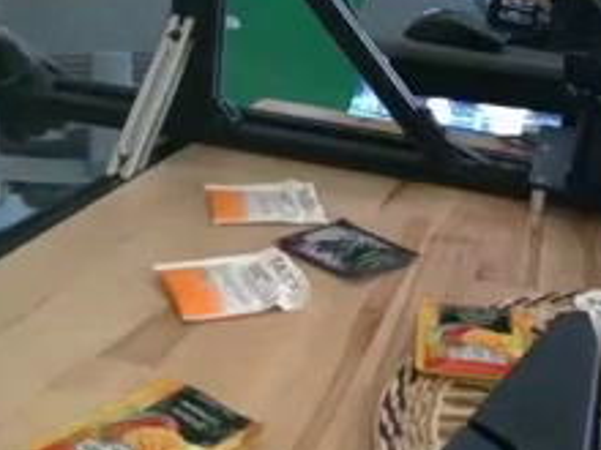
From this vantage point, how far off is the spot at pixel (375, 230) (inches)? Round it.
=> ~26 inches.
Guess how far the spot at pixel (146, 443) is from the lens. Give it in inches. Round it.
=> ~16 inches.
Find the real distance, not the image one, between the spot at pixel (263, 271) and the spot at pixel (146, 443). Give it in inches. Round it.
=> ~7 inches.
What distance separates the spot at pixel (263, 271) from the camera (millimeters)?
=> ~568 millimeters.
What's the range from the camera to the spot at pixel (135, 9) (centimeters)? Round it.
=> ~101 centimeters.
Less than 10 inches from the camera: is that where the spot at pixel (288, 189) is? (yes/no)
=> No.
